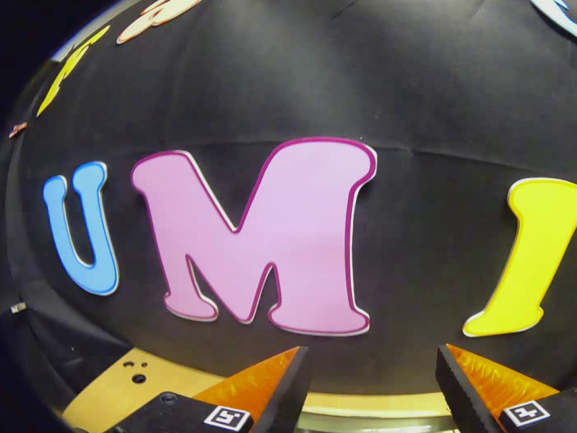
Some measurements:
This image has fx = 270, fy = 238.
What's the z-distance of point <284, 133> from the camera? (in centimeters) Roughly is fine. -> 29 cm
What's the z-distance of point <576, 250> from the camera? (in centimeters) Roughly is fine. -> 21 cm
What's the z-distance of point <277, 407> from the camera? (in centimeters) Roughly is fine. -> 8 cm
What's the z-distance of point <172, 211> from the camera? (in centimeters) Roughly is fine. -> 35 cm
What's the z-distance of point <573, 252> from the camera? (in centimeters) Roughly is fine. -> 21 cm
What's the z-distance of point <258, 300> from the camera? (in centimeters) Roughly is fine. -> 36 cm
